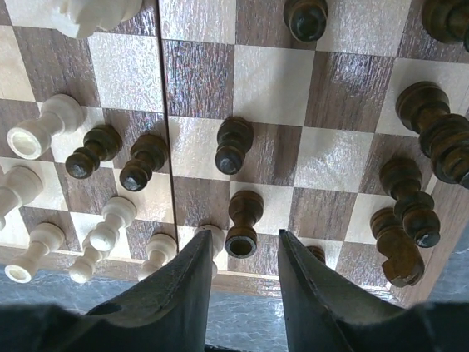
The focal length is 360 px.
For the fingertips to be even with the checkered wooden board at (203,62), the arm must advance 5 centimeters.
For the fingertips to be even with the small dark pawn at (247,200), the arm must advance 2 centimeters.
